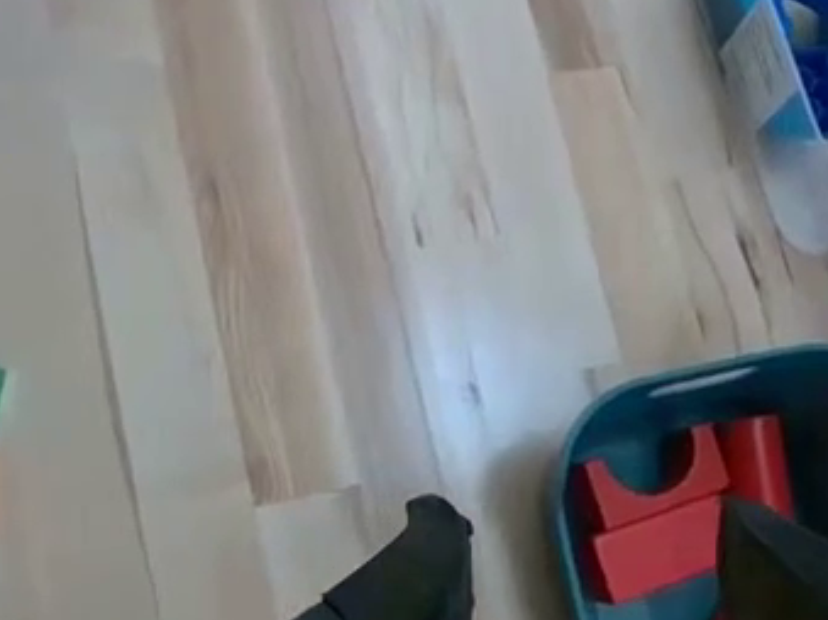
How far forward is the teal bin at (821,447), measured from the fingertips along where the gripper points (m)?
0.223 m

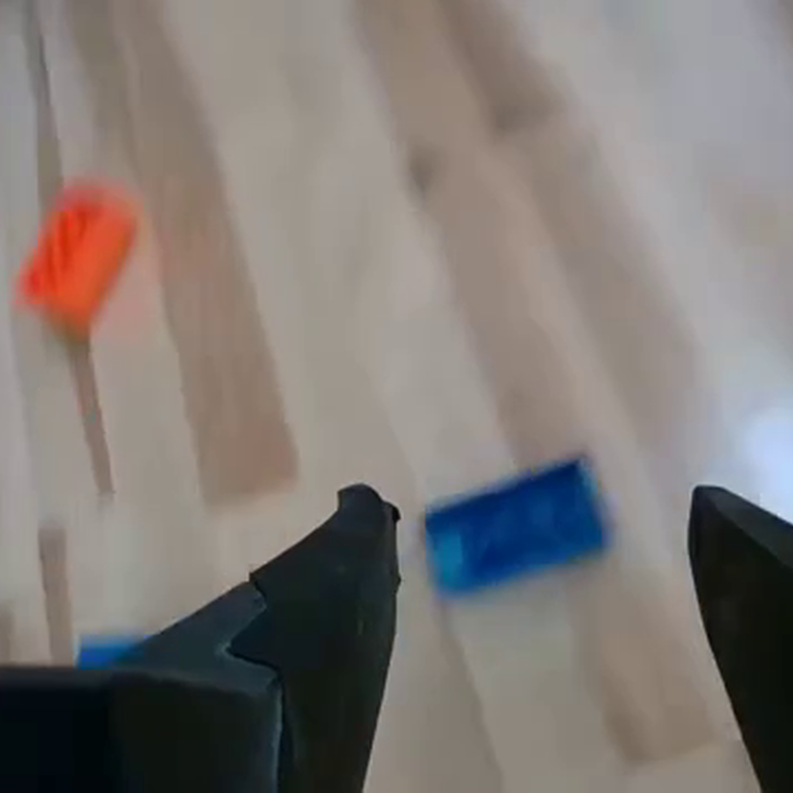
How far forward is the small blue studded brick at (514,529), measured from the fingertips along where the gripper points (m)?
0.132 m

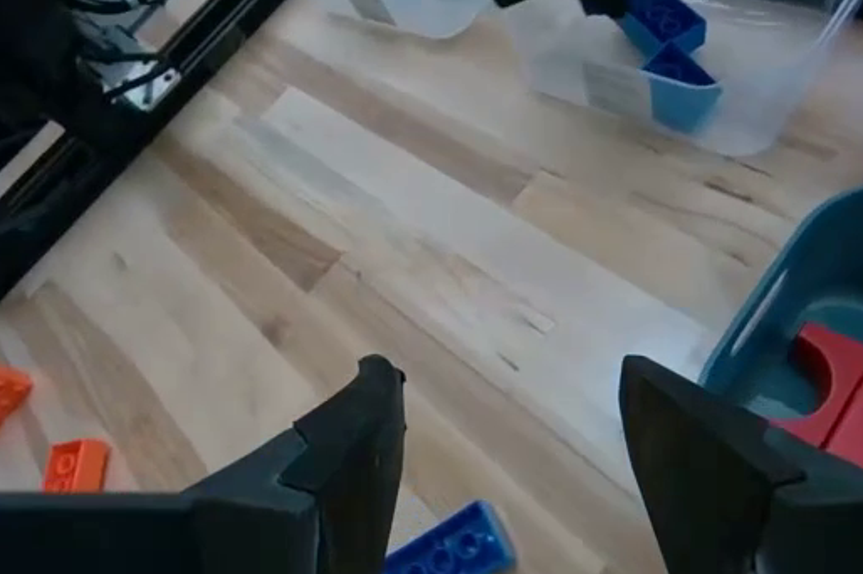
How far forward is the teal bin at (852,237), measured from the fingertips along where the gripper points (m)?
0.142 m

